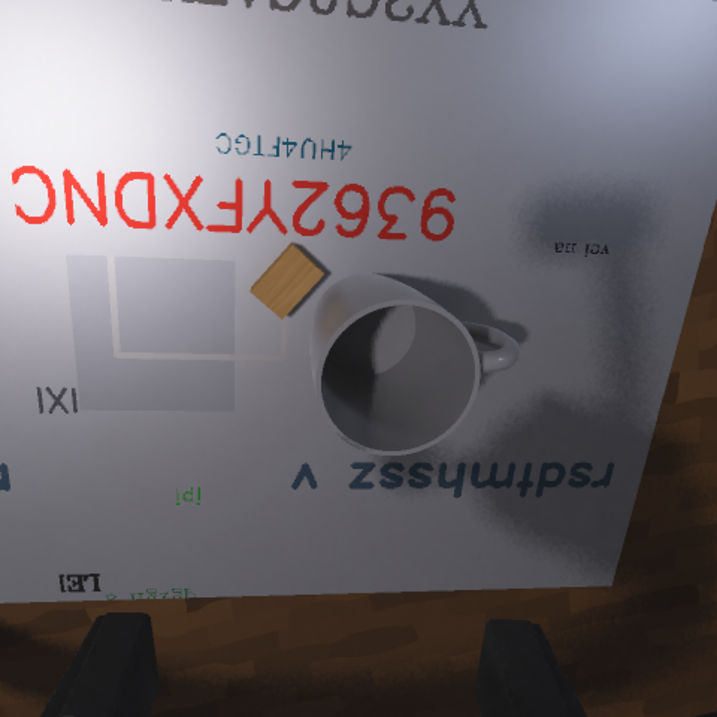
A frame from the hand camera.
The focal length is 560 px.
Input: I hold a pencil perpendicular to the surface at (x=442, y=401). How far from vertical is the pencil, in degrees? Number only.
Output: 89
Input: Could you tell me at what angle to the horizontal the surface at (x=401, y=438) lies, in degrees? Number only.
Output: 89
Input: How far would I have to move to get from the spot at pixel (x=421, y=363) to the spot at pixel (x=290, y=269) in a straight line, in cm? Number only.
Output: 9
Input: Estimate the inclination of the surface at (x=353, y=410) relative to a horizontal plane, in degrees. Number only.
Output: 87
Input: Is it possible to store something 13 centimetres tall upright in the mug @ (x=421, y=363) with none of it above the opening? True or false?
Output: False.
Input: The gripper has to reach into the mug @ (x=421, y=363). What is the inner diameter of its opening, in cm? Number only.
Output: 7
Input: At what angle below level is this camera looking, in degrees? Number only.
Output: 69
